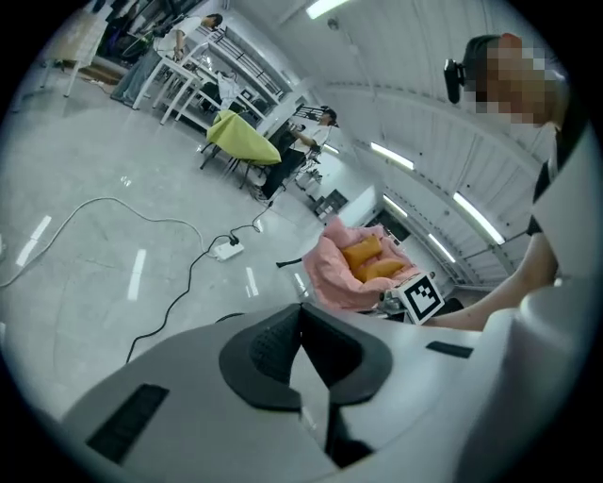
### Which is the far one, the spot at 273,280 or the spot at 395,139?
the spot at 395,139

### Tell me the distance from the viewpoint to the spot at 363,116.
roughly 9.0 ft

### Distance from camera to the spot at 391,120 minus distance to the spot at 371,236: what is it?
roughly 3.5 ft

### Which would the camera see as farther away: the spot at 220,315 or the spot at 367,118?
the spot at 367,118

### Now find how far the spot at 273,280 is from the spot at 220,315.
roughly 1.6 ft

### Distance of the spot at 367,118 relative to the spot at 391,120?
roughly 2.5 ft

